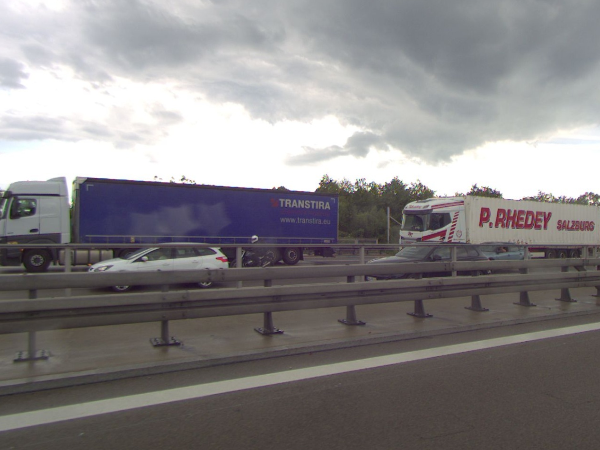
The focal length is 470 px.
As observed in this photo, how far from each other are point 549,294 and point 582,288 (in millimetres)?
1528

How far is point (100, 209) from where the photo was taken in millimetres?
21336

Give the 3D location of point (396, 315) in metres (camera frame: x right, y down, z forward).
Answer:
(1.47, 1.33, 6.99)

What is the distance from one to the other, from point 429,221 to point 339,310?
63.0ft

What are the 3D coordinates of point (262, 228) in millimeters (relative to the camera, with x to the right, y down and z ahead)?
(-1997, 171, 25188)

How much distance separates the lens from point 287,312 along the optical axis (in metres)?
6.97

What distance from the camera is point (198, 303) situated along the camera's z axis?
5526 millimetres

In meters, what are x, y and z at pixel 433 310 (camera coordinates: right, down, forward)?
(2.14, 1.31, 7.33)

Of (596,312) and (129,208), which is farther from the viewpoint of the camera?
(129,208)

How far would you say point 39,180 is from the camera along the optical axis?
20.3 metres

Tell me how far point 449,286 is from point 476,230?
2074cm

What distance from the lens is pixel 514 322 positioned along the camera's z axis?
7.01 metres

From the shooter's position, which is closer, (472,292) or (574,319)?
(574,319)

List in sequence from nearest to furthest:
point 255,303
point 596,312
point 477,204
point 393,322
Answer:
point 255,303
point 393,322
point 596,312
point 477,204

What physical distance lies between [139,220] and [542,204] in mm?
24318

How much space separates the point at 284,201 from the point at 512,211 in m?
14.1

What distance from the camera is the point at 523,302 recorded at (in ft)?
27.3

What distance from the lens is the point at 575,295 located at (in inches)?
369

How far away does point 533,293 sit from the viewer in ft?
30.5

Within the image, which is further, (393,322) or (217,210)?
(217,210)

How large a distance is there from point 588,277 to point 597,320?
239cm

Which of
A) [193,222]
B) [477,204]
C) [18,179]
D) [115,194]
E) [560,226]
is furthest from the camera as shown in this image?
[560,226]

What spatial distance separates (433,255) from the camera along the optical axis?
754 centimetres
